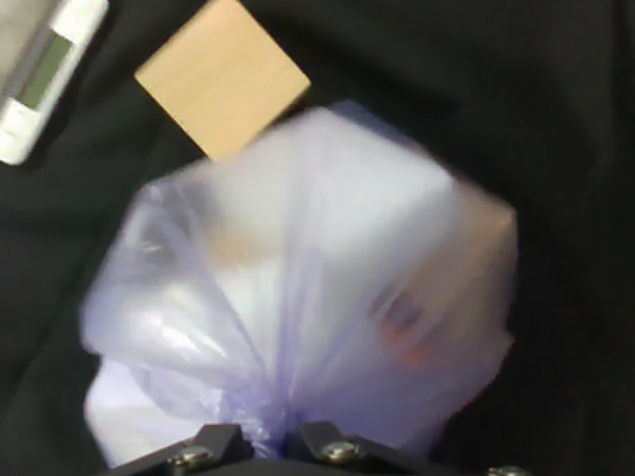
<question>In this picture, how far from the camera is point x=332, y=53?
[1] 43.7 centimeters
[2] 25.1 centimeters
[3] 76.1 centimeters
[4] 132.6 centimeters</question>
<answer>[1]</answer>
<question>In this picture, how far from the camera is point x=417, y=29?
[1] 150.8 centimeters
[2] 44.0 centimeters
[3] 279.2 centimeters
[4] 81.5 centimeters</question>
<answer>[2]</answer>
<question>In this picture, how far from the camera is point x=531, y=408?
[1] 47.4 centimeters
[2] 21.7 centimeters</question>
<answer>[1]</answer>
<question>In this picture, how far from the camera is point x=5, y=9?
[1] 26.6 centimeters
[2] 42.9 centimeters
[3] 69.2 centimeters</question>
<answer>[2]</answer>
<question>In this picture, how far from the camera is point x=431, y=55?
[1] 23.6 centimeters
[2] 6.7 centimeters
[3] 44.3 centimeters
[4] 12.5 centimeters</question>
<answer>[3]</answer>
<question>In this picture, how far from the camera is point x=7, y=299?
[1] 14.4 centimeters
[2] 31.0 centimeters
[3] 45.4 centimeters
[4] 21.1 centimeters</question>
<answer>[3]</answer>
